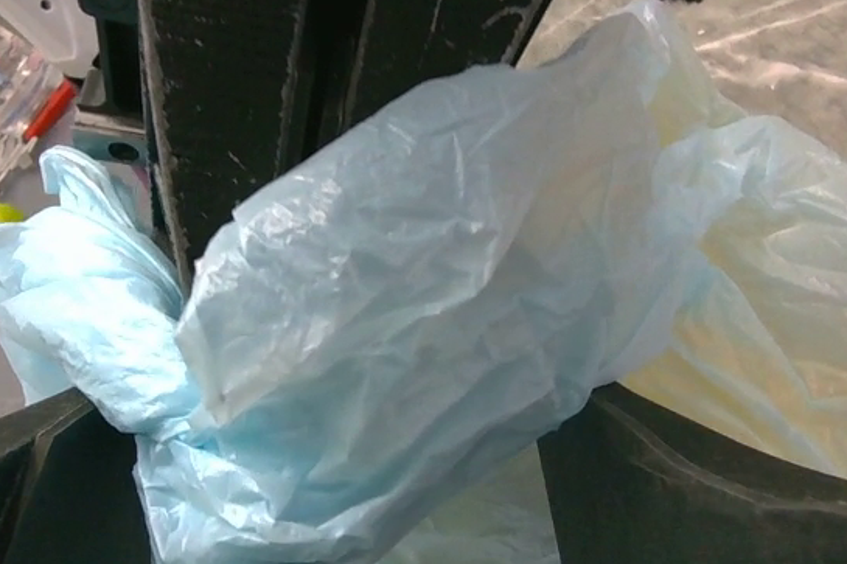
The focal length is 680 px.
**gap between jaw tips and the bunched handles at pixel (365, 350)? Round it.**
Approximately 7 centimeters.

